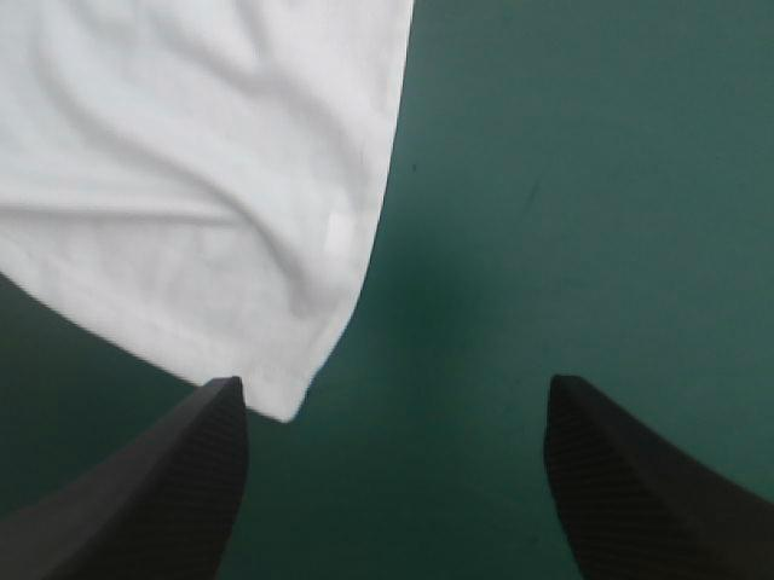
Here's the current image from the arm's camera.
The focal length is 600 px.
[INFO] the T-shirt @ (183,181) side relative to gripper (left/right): left
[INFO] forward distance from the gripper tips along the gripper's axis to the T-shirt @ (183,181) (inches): 6.7
